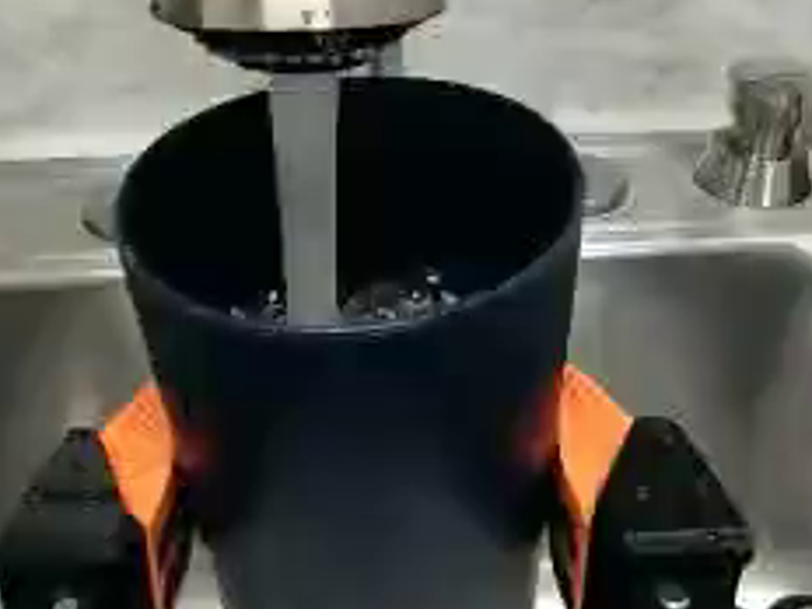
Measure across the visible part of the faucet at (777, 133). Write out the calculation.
True size: about 6.4 cm
Opposite edges: (754, 203), (800, 67)
Size in pixels = sqrt((800 - 754)^2 + (203 - 67)^2) = 144 px
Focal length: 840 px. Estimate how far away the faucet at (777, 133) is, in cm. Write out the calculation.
Depth = focal length * true size / size in pixels = 840 * 6.4 / 144 = 37.3 cm
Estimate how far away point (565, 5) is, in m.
0.442
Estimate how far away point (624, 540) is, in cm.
12.8
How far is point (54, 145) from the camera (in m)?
0.463
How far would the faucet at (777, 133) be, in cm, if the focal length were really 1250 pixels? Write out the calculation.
Depth = focal length * true size / size in pixels = 1250 * 6.4 / 144 = 55.6 cm
